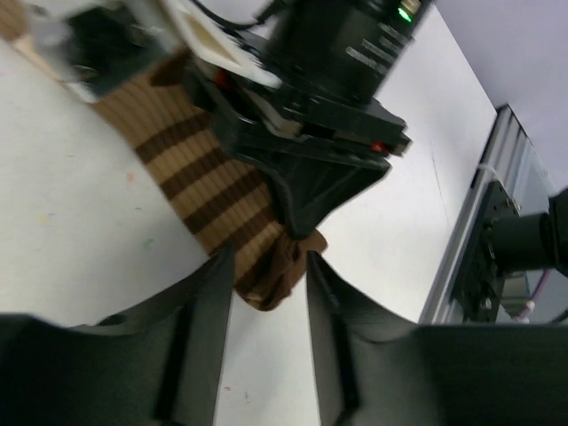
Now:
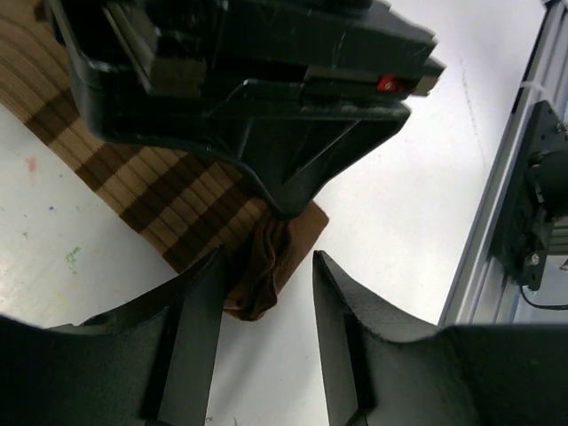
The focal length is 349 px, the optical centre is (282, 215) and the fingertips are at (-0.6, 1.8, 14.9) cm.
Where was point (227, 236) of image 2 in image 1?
[255, 245]
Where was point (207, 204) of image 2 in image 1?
[242, 221]
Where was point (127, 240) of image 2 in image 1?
[185, 238]
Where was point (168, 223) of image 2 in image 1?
[216, 229]
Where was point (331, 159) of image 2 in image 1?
[337, 194]
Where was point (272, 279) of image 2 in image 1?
[287, 277]
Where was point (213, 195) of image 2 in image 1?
[247, 215]
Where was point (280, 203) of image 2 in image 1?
[297, 224]
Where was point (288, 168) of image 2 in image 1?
[308, 197]
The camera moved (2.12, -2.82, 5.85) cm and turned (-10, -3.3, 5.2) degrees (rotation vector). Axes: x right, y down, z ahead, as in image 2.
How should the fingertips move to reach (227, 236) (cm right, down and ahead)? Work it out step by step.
In image 1: (255, 245)
Lens distortion: small
Corrected for the turn = (255, 245) rotated by (10, 3.3, -5.2) degrees = (275, 185)
Parallax in y = 185 - 236 = -51 px
Pixels from centre = 185 - 215 = -30 px
Depth = (focal length * move down - pixels from centre * move ahead) / parallax = (349 * (-2.82) - (-30) * 5.85) / (-51) = (-984.18 - (-175.5)) / (-51) = -808.68 / (-51) = 15.9 cm
Right of the camera = (x - centre x) * depth / focal length = (227 - 282) * 15.9 / 349 = -2.5 cm
Down from the camera = (y - centre y) * depth / focal length = (236 - 215) * 15.9 / 349 = 1.0 cm
Offset = (right, down, depth) - fingertips = (-2.5, 1.0, 15.9) - (-0.6, 1.8, 14.9) = (-1.9, -0.8, 1.0) cm
If I closed now, would that point be between the fingertips? maybe
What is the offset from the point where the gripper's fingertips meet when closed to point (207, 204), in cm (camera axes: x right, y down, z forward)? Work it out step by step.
In image 1: (242, 221)
Lens distortion: small
Corrected for the turn = (242, 221) rotated by (10, 3.3, -5.2) degrees = (260, 163)
Parallax in x = 260 - 207 = 53 px
Pixels from centre = 260 - 282 = -22 px
Depth = (focal length * move right - pixels from centre * move ahead) / parallax = (349 * 2.12 - (-22) * 5.85) / 53 = (739.88 - (-128.7)) / 53 = 868.58 / 53 = 16.4 cm
Right of the camera = (x - centre x) * depth / focal length = (207 - 282) * 16.4 / 349 = -3.5 cm
Down from the camera = (y - centre y) * depth / focal length = (204 - 215) * 16.4 / 349 = -0.5 cm
Offset = (right, down, depth) - fingertips = (-3.5, -0.5, 16.4) - (-0.6, 1.8, 14.9) = (-2.9, -2.3, 1.5) cm
If I closed now, would that point be between the fingertips? no
